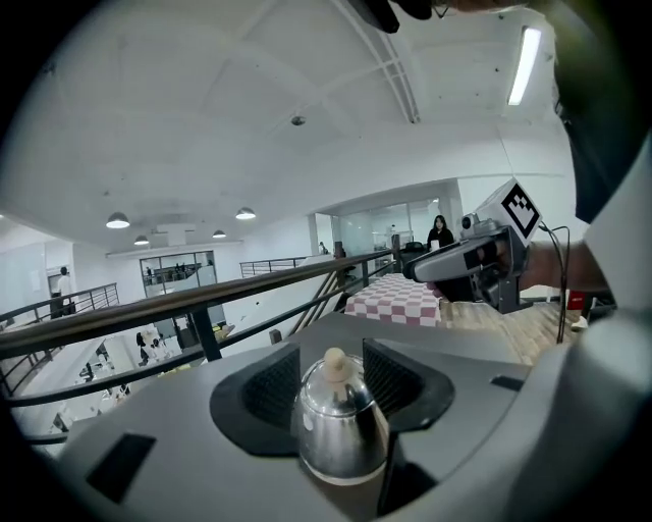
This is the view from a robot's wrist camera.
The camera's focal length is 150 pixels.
Question: Can the camera see the pale knob right now? Yes or no?
Answer: Yes

Question: Which sits in front relative to the camera, the spot at pixel (404, 233) or the spot at pixel (287, 134)?
Answer: The spot at pixel (287, 134)

